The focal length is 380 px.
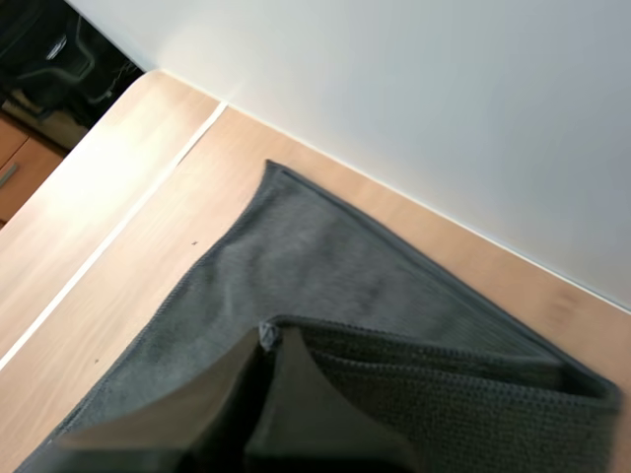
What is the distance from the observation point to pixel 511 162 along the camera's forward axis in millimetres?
119

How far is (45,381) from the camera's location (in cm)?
32.1

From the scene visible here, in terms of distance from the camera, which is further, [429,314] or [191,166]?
[191,166]

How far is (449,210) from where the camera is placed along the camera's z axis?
20.1 centimetres

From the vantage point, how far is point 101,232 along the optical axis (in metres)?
0.382

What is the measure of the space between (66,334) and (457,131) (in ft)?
1.188

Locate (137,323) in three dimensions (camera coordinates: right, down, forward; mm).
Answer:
(-143, 66, 297)

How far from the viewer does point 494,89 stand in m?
0.095

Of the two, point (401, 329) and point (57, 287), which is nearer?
point (401, 329)

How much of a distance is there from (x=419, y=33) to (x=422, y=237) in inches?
5.29

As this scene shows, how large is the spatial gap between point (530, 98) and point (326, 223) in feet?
0.547

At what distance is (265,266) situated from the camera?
25.8 centimetres

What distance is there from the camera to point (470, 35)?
0.277 feet

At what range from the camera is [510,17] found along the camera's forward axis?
0.074 meters

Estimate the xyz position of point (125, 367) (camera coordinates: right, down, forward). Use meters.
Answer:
(-0.143, 0.094, 0.279)

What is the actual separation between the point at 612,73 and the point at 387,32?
5.5 cm

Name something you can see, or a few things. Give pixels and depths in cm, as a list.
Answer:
- pinched hem (267,333): 10.6 cm
- flat towel (296,246): 25.3 cm

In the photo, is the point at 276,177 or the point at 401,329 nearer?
the point at 401,329
